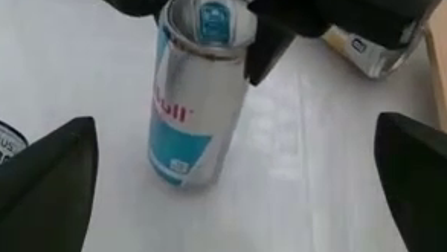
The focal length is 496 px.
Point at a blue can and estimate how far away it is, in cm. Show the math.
Position in the image: (195, 96)
Opposite edges: (154, 75), (248, 87)
Size in pixels = √((248 - 154)² + (87 - 75)²) = 95 px
True size ≈ 4.8 cm
Distance from the camera = focal length · true size / size in pixels = 496 · 4.8 / 95 = 25.1 cm
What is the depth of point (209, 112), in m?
0.259
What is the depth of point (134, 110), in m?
0.365
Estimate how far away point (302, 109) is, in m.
0.371
